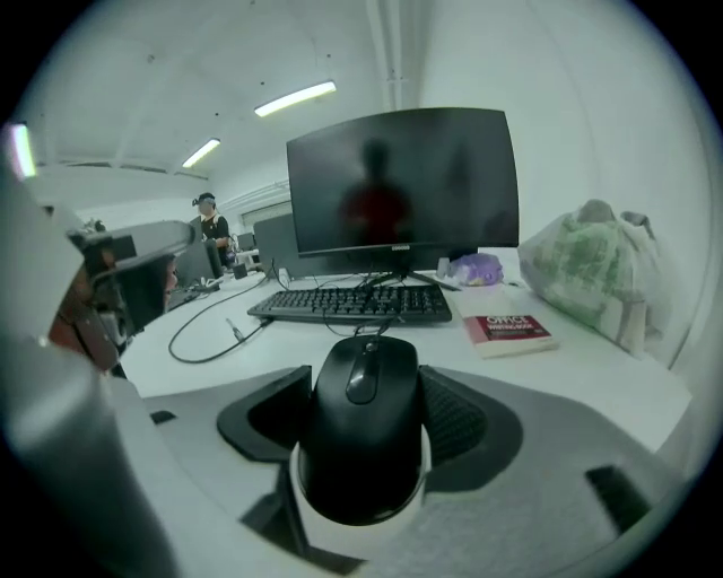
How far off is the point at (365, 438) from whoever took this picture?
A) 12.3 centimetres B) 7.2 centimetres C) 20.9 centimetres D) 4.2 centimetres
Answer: B
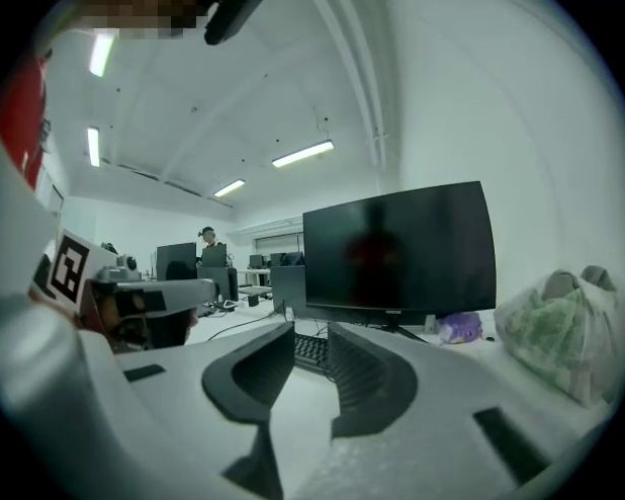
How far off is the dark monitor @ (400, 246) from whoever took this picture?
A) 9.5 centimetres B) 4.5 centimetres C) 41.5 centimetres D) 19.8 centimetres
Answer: C
